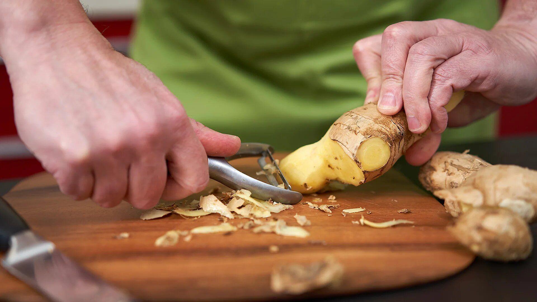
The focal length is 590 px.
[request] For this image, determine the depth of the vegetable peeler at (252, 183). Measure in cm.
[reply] Somewhere near 36cm.
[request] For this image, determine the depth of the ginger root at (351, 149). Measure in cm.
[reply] Somewhere near 36cm.
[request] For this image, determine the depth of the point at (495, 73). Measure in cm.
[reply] Somewhere near 39cm.
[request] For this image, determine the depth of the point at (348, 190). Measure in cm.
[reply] Somewhere near 41cm.
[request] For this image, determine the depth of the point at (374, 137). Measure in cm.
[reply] Somewhere near 36cm.
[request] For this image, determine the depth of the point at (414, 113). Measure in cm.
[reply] Somewhere near 37cm.
